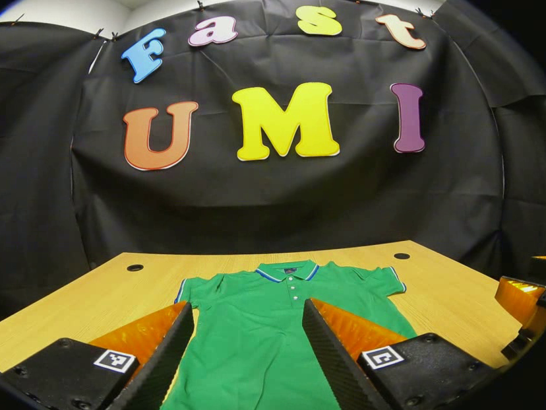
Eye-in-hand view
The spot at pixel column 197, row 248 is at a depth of 73.0 centimetres.
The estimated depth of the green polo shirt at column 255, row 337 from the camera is 28.6 centimetres.
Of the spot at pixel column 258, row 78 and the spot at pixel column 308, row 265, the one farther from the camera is the spot at pixel column 258, row 78.
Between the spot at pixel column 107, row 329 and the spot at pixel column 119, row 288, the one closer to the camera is the spot at pixel column 107, row 329.
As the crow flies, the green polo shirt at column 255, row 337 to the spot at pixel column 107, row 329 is 28.5 centimetres.
